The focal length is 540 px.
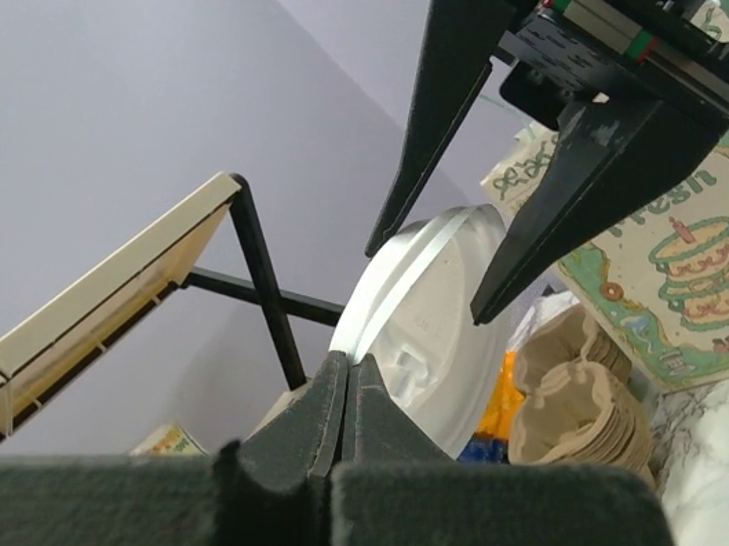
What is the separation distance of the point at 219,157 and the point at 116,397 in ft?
1.142

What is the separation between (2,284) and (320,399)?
65.6cm

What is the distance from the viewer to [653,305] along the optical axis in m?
0.454

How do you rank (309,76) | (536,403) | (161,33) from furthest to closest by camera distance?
(309,76)
(161,33)
(536,403)

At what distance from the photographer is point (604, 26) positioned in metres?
0.140

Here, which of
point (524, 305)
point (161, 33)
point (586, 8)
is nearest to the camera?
point (586, 8)

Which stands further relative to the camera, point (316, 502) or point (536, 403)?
point (536, 403)

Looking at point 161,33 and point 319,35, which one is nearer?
point 161,33

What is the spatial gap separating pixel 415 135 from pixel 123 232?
0.629 metres

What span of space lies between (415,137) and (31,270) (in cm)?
63.4

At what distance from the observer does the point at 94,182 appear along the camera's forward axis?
0.688 m

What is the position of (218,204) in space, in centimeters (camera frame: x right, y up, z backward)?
(-12.3, 5.7, -46.1)

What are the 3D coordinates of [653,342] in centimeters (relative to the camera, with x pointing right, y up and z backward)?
(25.9, -6.2, -47.2)

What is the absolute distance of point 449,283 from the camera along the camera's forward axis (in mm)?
160

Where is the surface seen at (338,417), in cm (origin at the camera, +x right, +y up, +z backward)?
(-0.5, -2.6, -9.8)

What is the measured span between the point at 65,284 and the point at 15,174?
0.462ft

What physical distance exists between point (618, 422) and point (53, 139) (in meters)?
0.694

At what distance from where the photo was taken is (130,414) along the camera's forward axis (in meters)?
0.653

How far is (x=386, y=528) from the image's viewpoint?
3.0 centimetres

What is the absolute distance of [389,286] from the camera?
14.8 centimetres

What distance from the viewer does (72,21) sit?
712 mm

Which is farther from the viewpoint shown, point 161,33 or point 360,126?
point 360,126

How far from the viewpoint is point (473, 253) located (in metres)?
0.162
